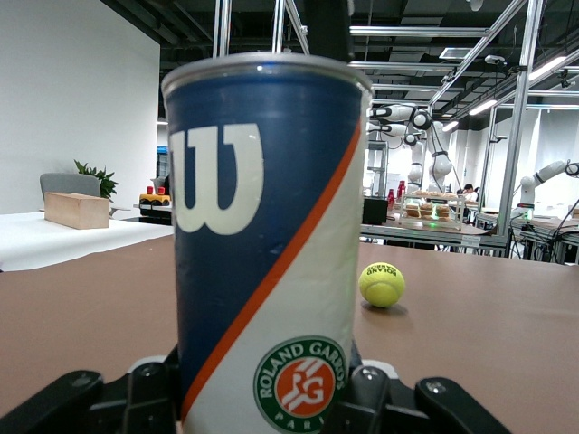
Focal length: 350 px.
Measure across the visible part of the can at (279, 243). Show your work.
Actual size: about 5.6 cm
Endpoints: (175, 243), (357, 243)
Apparent size = 357 - 175 = 182 px
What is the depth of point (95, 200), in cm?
107.0
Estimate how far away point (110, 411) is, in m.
0.103
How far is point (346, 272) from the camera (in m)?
0.105
